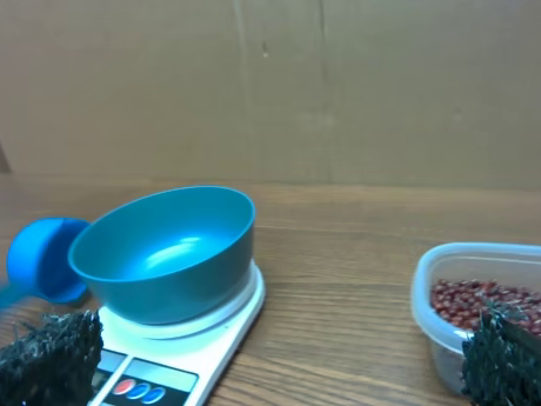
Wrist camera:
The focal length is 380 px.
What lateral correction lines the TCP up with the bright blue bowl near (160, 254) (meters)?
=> Left 0.14 meters
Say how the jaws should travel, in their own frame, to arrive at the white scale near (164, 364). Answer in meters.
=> Left 0.10 meters, down 0.18 meters, forward 0.15 meters
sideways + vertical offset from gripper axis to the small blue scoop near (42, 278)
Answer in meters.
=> Left 0.26 meters, down 0.17 meters
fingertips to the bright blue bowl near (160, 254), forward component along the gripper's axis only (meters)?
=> 0.28 meters
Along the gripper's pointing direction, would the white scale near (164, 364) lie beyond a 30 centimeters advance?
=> No
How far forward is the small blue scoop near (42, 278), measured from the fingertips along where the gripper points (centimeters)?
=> 24 centimeters
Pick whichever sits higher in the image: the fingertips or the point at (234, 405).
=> The fingertips
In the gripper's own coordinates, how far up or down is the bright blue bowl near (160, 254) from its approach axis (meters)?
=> Down 0.16 meters
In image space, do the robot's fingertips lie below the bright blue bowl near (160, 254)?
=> Yes
